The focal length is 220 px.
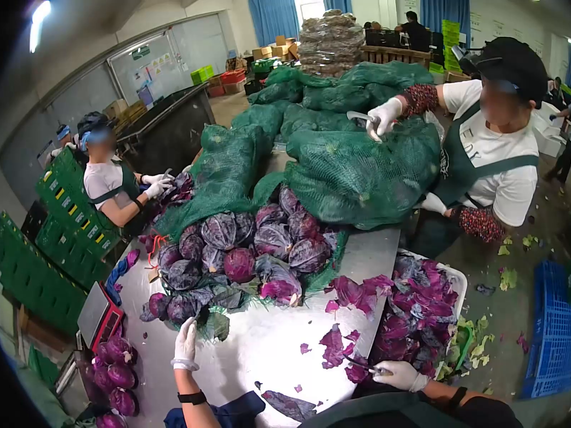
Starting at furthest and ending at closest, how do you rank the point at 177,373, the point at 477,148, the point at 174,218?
the point at 174,218 > the point at 477,148 > the point at 177,373

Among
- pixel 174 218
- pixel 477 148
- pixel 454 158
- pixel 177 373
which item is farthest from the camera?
pixel 174 218

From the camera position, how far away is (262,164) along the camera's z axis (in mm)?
1111

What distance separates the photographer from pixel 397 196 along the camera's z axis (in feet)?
1.890

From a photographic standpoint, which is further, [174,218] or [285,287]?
[174,218]

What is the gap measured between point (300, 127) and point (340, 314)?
934 mm

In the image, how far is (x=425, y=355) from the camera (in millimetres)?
567

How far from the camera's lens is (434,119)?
1247 mm

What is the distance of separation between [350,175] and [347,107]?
95.3cm

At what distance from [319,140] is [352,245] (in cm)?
37.2

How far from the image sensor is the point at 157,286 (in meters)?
0.789

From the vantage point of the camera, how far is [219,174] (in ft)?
3.193

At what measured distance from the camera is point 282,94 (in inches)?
56.28

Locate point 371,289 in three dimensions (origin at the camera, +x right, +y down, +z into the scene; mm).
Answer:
(252, 227, 595)

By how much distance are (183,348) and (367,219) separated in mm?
635

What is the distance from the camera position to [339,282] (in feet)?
2.124

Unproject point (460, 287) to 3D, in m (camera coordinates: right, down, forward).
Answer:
(0.748, 0.328, 0.684)

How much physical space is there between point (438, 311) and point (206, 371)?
2.596ft

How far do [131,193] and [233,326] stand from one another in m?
0.866

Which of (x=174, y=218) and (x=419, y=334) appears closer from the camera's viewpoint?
(x=419, y=334)

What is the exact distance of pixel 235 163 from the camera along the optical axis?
94.6cm

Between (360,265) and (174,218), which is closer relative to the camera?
(360,265)

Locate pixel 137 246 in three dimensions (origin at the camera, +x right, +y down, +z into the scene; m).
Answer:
(-0.807, 0.173, 0.982)
